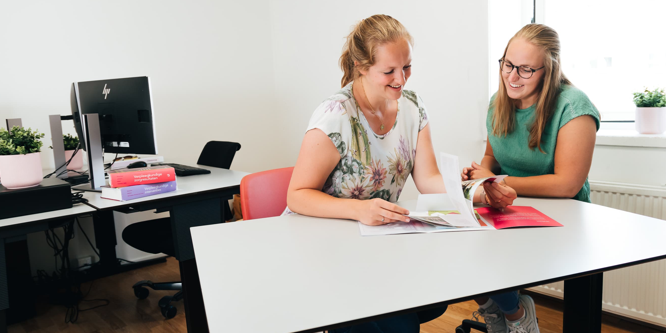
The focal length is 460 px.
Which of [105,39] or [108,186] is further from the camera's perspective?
[105,39]

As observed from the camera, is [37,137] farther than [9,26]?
No

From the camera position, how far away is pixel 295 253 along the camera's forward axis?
43.5 inches

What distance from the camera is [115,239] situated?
344 centimetres

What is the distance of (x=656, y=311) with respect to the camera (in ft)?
6.68

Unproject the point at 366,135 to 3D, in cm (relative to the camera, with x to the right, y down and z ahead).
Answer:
(11, -10, 154)

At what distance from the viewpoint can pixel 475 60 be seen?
8.81 ft

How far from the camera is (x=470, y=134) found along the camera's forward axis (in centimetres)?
278

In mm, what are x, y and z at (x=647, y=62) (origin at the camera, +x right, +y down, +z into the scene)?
(1568, -519, 2250)

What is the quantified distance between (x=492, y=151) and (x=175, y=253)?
4.88 feet

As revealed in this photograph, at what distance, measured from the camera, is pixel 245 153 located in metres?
4.25

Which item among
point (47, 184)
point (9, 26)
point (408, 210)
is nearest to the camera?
point (408, 210)

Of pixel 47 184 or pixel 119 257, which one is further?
pixel 119 257

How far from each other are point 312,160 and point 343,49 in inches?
18.5

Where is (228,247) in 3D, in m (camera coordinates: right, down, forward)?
(-0.27, 0.21, 1.18)

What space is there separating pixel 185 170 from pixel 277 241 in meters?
1.55

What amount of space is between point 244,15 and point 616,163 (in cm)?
323

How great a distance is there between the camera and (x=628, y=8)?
2298 mm

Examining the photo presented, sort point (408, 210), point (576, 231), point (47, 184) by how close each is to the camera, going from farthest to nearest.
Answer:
point (47, 184), point (408, 210), point (576, 231)

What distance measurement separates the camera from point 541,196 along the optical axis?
1.57 metres

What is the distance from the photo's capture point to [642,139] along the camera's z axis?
2.07m

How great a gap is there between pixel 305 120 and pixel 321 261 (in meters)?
3.11

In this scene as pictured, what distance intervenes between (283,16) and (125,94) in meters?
2.20
